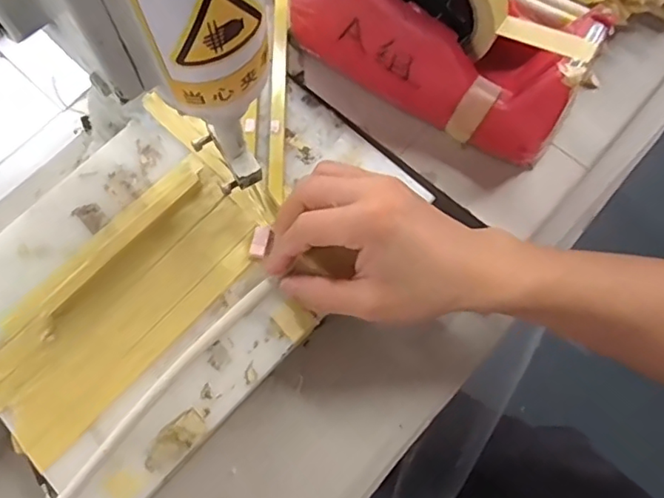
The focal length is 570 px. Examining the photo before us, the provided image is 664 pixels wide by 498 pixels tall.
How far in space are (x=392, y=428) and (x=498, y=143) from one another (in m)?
0.210

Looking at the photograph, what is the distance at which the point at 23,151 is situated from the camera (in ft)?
1.518

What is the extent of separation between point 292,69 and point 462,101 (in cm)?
13.1

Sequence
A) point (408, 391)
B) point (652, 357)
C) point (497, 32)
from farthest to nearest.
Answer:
point (408, 391), point (652, 357), point (497, 32)

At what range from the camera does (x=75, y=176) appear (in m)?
0.391

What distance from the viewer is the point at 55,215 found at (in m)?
0.382

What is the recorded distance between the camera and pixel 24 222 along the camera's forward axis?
38.0 cm

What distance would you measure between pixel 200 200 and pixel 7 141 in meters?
0.210

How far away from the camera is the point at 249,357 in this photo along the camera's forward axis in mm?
363

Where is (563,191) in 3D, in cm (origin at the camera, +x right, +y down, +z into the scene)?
(15.8, -4.1, 40.8)

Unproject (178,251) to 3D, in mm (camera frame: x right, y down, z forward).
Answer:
(-105, 1, 380)

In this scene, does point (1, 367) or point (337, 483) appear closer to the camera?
point (1, 367)

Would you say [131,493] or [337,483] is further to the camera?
[337,483]

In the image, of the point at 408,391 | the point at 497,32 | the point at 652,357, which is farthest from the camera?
the point at 408,391

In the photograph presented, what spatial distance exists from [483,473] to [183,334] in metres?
0.303

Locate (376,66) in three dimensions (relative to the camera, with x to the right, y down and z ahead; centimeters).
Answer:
(2.9, -12.5, 38.4)

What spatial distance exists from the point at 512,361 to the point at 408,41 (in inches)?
10.75

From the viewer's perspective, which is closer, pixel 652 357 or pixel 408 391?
pixel 652 357

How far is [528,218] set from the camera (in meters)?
0.397

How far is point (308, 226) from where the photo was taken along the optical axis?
34.2 cm

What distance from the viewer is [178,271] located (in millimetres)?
378

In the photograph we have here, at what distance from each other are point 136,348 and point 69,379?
0.147 feet

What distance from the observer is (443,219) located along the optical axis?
0.355m
